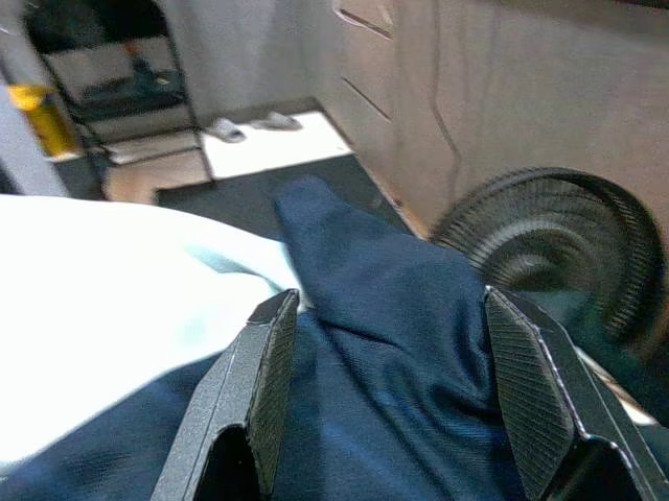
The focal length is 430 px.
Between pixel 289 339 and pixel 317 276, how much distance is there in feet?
0.141

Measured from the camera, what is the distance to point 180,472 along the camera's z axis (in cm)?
6.3

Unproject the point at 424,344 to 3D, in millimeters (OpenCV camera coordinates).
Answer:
(22, 25, 110)

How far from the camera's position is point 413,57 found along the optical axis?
1075 mm

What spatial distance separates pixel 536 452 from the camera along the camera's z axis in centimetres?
7.7

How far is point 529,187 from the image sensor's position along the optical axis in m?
0.589

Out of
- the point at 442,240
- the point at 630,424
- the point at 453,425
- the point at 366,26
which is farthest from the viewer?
the point at 366,26

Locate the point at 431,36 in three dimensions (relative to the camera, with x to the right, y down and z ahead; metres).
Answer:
(0.215, -0.491, 0.980)

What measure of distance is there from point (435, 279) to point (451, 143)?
0.956 metres

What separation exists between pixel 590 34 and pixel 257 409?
73.8cm

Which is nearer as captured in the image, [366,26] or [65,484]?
[65,484]

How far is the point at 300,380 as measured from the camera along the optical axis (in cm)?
11.4

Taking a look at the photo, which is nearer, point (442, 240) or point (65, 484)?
point (65, 484)

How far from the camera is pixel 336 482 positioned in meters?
0.094

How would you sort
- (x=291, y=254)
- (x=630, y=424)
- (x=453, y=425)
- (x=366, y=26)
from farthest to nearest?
(x=366, y=26) > (x=291, y=254) > (x=453, y=425) > (x=630, y=424)

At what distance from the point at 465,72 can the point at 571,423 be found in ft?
3.140

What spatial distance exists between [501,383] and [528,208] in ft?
1.834

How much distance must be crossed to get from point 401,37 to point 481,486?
118.6cm

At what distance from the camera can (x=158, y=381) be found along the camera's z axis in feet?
0.349

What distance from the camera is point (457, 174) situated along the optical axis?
3.317 feet

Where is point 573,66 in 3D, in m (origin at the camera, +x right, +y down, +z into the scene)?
(0.361, -0.282, 0.653)

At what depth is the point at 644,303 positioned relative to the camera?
1.932 ft

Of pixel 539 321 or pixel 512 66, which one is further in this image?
pixel 512 66
